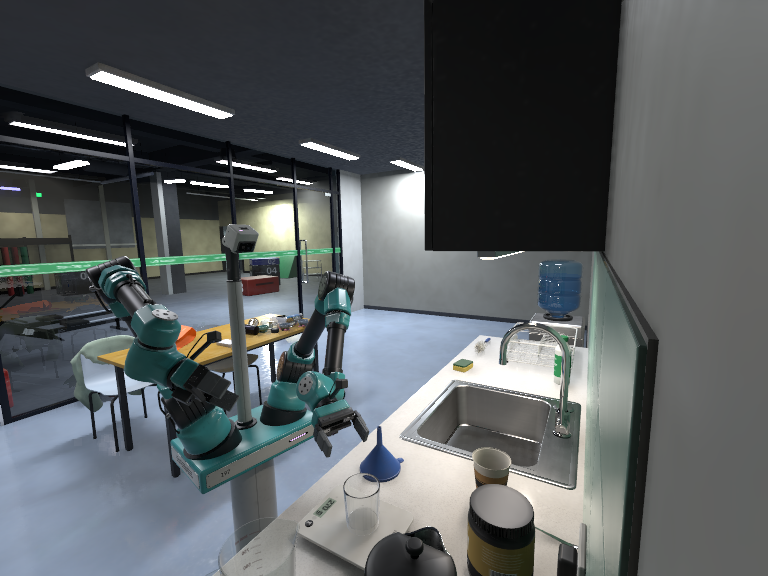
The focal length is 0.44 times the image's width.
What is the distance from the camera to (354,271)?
7543 millimetres

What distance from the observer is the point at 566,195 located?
2.008 feet

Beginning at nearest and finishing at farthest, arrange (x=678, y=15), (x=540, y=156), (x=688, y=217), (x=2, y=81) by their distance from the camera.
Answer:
(x=688, y=217), (x=678, y=15), (x=540, y=156), (x=2, y=81)

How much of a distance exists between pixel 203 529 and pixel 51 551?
2.379ft

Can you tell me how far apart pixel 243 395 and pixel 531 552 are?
43.33 inches

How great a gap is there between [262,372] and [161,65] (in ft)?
10.179

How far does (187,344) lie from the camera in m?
2.789

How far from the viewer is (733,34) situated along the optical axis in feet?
0.233

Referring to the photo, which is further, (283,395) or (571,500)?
(283,395)

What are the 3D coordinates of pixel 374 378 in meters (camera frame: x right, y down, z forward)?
(-0.106, 1.011, 3.952)

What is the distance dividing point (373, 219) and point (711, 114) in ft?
24.854

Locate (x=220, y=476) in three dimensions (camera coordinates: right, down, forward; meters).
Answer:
(-0.539, 0.621, 1.165)

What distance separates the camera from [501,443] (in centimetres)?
139.3

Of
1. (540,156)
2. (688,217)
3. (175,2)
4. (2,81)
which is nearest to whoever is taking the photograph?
(688,217)

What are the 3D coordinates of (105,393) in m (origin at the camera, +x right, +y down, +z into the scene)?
(-2.039, 0.773, 2.590)

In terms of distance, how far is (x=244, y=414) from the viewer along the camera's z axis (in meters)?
1.382

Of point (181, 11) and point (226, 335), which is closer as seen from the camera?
point (181, 11)

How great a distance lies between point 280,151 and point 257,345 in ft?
12.222

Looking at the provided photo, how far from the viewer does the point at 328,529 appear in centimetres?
76.5

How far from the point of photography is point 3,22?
2.162m

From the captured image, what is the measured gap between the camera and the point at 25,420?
10.362 ft

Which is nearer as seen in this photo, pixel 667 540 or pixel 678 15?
pixel 667 540

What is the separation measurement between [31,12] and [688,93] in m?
3.310
